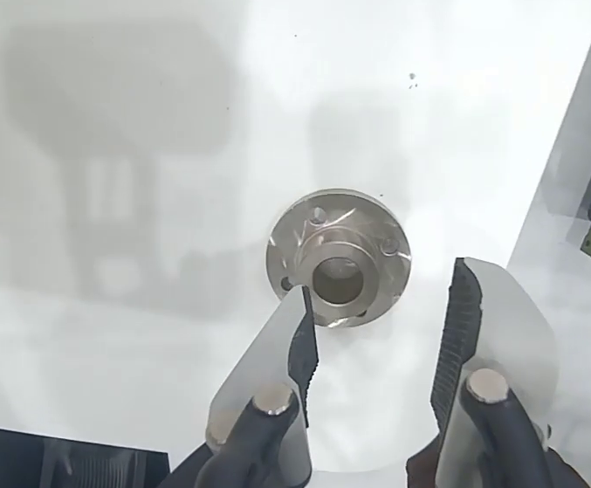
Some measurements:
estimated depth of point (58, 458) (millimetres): 675
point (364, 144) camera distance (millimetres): 155
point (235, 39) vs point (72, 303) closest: point (235, 39)
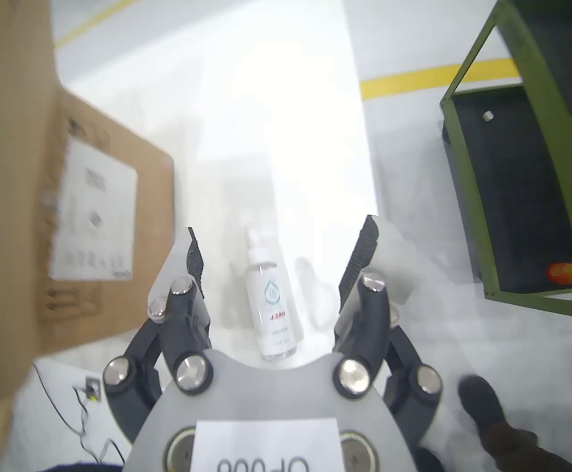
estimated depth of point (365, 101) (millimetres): 870
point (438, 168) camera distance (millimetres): 758
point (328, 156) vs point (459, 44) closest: point (328, 156)
